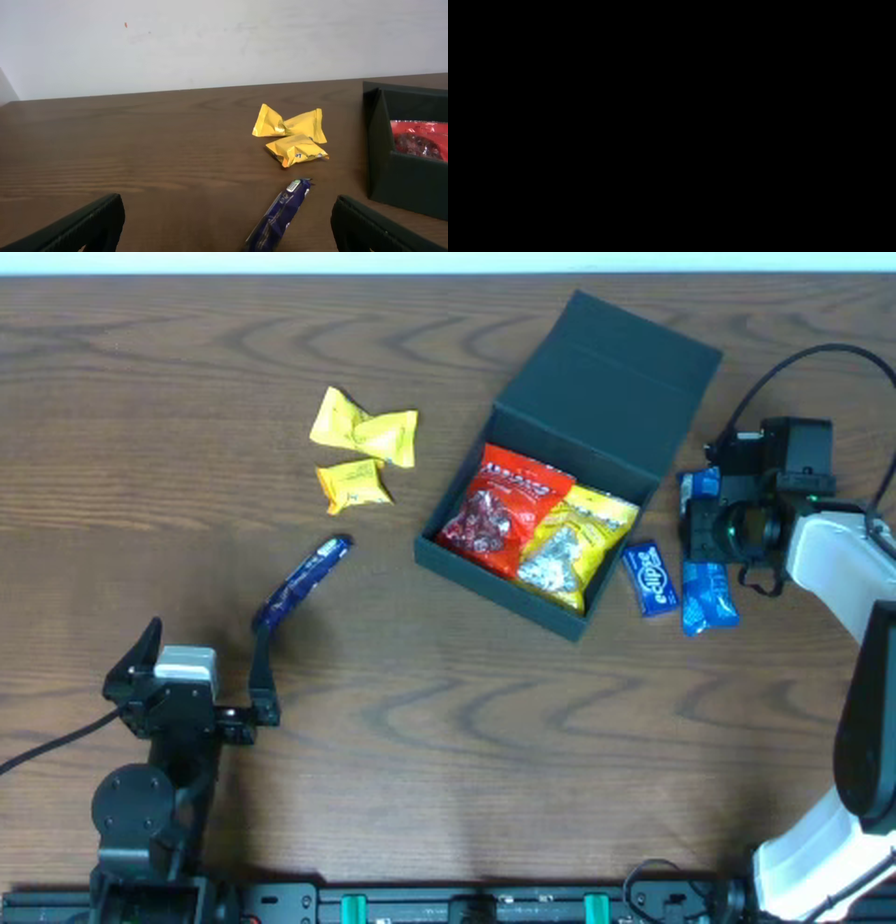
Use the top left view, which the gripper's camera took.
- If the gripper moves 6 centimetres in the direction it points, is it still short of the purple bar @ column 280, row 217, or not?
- Yep.
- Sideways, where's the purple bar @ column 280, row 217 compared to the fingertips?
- Right: 5.7 centimetres.
